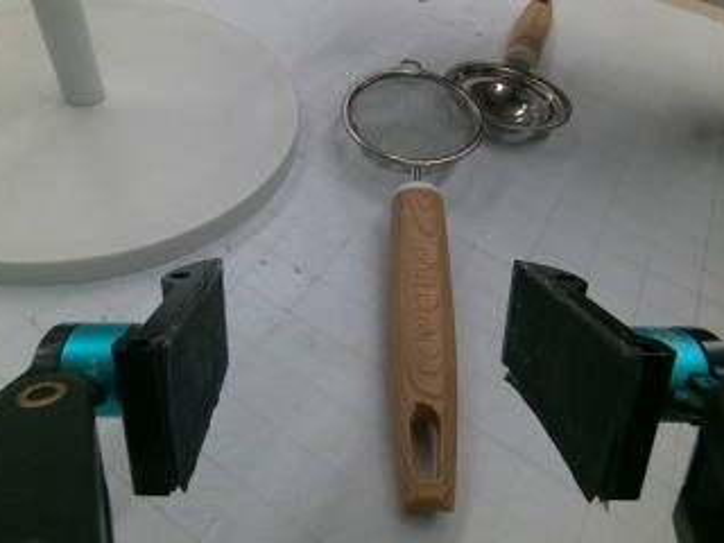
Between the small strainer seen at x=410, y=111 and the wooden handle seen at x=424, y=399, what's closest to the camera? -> the wooden handle
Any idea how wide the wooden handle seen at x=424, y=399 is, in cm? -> 2.2 centimeters
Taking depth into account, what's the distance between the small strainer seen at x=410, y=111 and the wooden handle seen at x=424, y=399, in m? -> 0.177 meters
